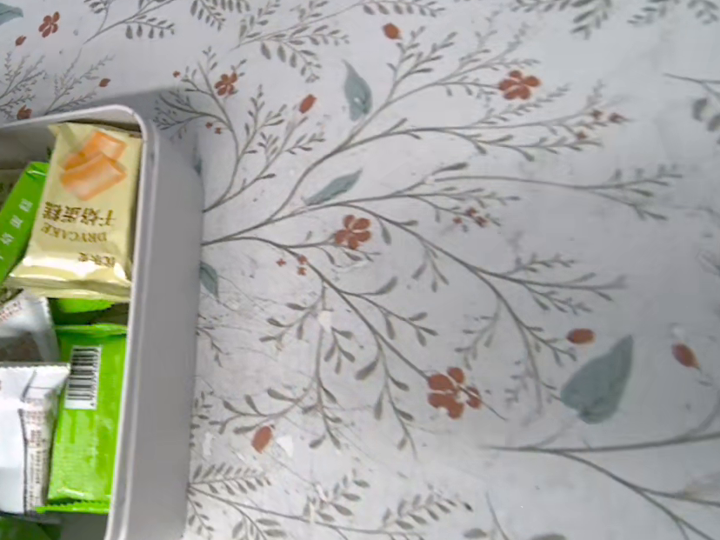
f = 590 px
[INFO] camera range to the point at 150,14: 337 mm
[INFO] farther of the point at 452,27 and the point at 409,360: The point at 452,27
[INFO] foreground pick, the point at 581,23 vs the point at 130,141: The point at 130,141
